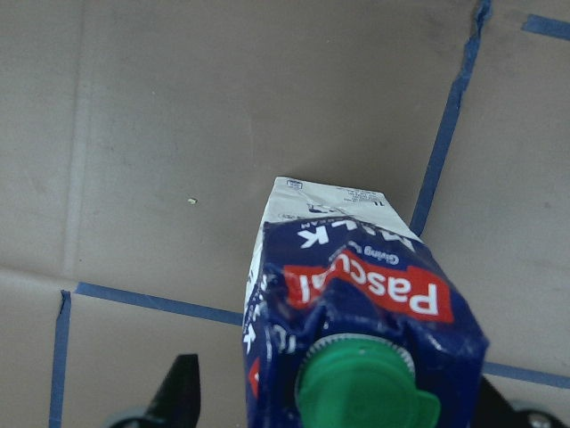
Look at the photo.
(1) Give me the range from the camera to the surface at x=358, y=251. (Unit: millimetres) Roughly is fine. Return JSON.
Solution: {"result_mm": 133}
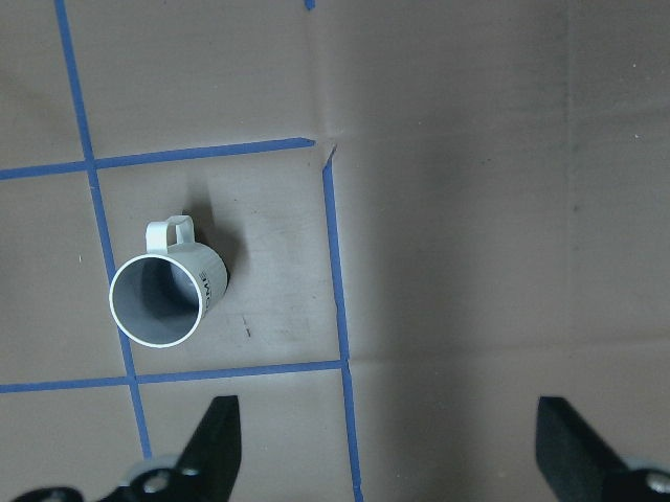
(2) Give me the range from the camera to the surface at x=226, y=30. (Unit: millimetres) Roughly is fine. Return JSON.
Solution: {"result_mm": 464}
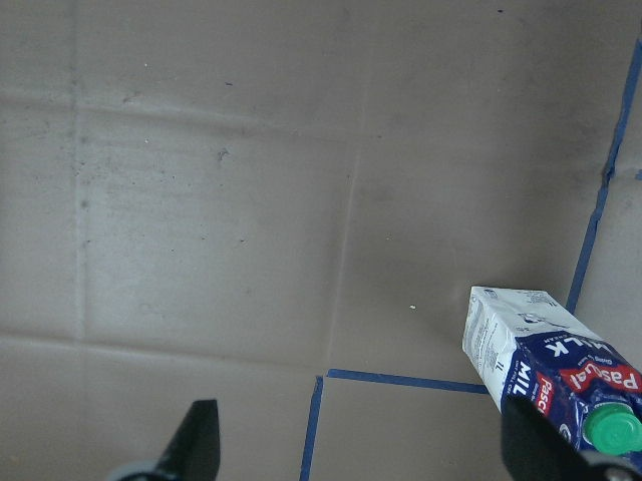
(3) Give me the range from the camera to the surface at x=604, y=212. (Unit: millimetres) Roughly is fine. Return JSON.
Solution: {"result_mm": 435}
